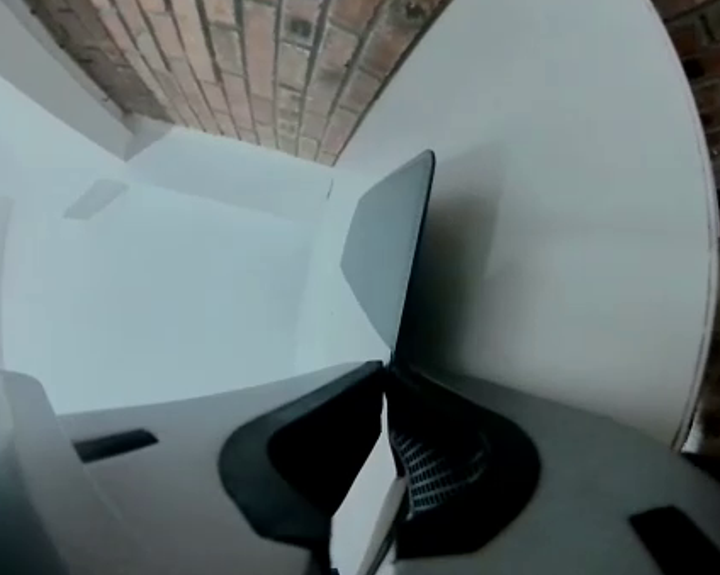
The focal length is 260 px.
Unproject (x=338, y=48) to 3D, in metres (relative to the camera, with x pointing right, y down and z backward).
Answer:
(-0.040, -0.320, -0.257)

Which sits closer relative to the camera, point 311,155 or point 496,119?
point 496,119

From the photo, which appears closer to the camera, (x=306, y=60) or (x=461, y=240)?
(x=461, y=240)

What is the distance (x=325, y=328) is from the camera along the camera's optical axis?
1.345 feet

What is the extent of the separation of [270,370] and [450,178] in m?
0.950

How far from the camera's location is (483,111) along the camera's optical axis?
110mm

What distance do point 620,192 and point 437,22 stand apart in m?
0.290

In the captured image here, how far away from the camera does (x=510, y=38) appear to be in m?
0.087

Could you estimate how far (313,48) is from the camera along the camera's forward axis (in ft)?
0.864

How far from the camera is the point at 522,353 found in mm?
78

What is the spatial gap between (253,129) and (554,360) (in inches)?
29.45

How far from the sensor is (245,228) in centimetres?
75.4

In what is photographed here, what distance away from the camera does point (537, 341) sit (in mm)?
73

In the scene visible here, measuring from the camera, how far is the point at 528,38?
0.246 ft

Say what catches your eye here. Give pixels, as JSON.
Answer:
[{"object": "notebook", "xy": [393, 241]}]

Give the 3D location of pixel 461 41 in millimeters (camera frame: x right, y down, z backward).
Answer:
(76, -194, -135)

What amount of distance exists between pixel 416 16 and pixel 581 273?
1.034 feet

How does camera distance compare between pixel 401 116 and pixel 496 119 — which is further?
pixel 401 116
